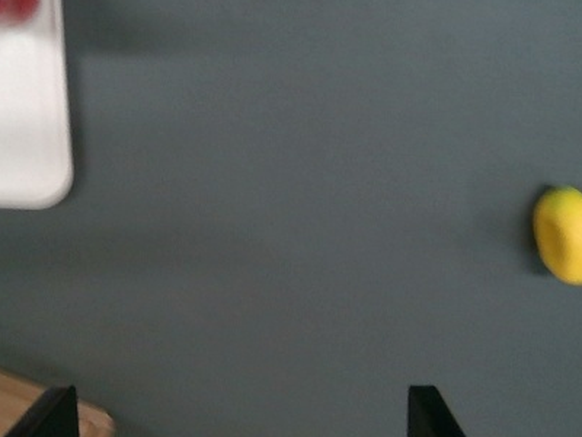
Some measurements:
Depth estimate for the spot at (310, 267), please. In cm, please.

49.9

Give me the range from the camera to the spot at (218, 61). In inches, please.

16.8

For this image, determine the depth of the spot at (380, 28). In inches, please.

16.9

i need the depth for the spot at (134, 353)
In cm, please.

51.6

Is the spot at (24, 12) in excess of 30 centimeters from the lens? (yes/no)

yes

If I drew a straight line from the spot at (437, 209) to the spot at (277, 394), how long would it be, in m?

0.233

